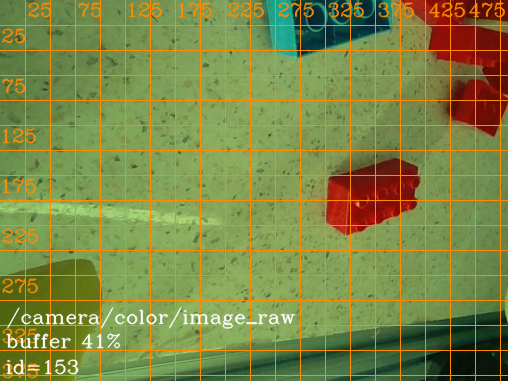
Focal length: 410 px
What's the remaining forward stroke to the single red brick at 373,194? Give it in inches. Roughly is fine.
5
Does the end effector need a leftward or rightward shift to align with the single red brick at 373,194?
right
